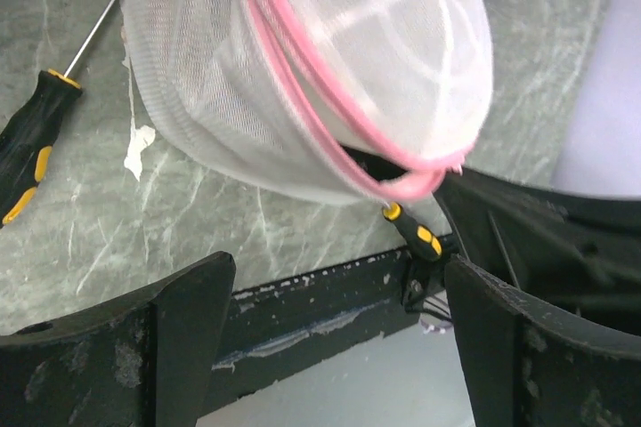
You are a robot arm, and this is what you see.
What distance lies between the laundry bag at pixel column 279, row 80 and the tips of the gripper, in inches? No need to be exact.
3
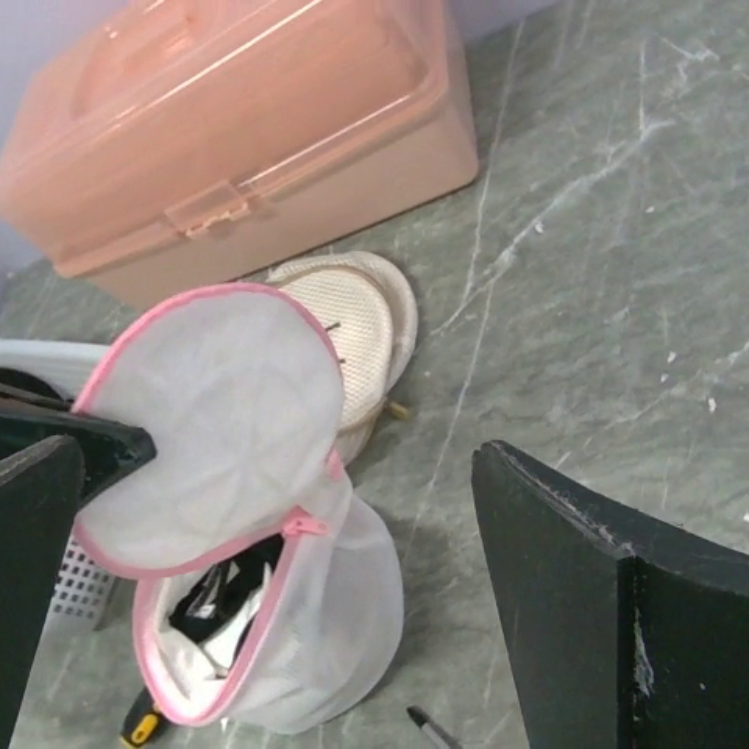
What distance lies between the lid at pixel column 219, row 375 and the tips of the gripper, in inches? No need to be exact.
6
